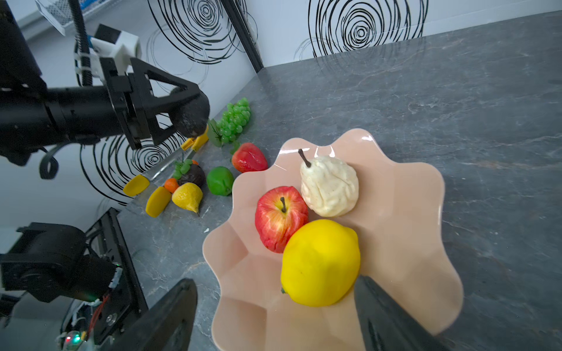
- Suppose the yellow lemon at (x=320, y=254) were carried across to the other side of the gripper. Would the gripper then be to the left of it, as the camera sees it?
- no
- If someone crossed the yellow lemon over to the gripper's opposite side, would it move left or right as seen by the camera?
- left
